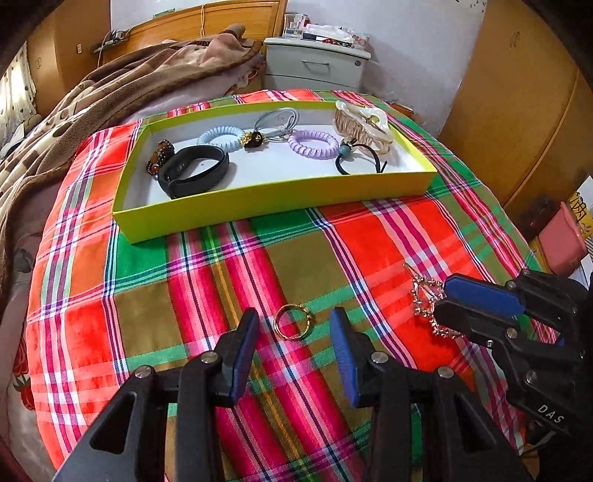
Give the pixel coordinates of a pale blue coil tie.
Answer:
(220, 135)

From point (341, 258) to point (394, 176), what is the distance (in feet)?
0.28

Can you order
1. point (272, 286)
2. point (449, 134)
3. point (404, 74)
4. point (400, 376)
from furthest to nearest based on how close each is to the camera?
point (449, 134)
point (404, 74)
point (272, 286)
point (400, 376)

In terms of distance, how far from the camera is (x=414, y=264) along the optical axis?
15.7 cm

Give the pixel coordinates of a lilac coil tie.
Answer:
(313, 144)

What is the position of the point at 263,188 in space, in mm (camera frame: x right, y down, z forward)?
(-19, -42, 140)

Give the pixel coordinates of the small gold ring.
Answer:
(292, 322)

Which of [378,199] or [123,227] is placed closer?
[123,227]

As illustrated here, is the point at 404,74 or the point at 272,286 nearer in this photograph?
the point at 272,286

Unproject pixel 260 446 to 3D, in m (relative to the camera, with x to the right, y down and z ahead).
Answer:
(-0.017, 0.099, 0.086)

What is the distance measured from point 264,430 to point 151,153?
10.49 inches

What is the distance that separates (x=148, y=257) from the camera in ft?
0.45

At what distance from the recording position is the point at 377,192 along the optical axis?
0.590ft

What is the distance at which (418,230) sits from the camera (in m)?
0.18

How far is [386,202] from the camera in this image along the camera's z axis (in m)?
0.19

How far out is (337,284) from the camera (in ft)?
0.46

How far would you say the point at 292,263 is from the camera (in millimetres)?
145

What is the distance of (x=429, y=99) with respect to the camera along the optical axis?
91.8cm

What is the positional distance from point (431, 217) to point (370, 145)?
0.323 feet

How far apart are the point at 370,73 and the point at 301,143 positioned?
1.10 meters

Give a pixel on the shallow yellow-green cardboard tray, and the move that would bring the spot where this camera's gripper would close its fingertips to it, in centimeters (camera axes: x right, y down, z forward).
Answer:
(274, 200), offset (-1.3, -7.2, 2.3)

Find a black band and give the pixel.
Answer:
(195,171)
